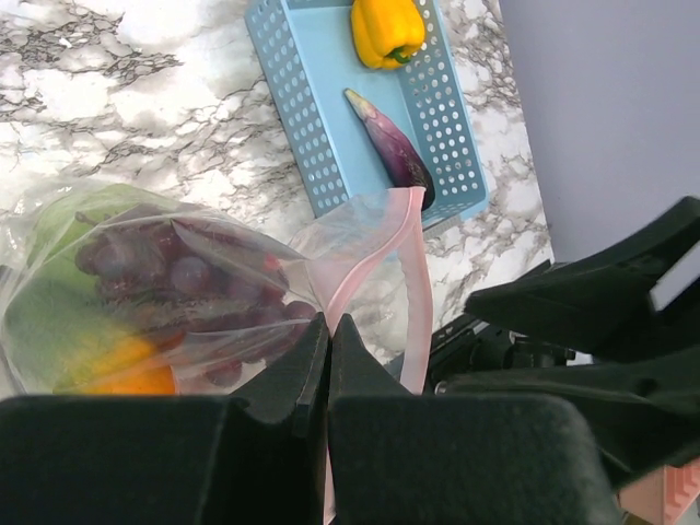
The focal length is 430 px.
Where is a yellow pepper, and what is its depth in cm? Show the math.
Position in the image: (385, 30)
Opposite edges: (352, 35), (424, 35)
Span in the image = 424 − 352 = 72 px
Real span ≈ 8.3 cm
Depth = focal length × real span ÷ span in the image = 430 × 8.3 ÷ 72 = 49.6 cm
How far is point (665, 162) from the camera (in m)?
0.635
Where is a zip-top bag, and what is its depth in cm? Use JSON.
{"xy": [197, 295], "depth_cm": 27.6}
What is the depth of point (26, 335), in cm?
25.9
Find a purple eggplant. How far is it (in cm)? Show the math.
Position in the image: (388, 148)
Opposite edges: (378, 153), (406, 137)
Span in the image = √((406 − 378)² + (153 − 137)²) = 32 px
Real span ≈ 3.9 cm
Depth = focal length × real span ÷ span in the image = 430 × 3.9 ÷ 32 = 52.4 cm
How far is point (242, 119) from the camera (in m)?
0.435
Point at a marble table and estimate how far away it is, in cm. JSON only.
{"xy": [109, 131], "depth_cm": 36.5}
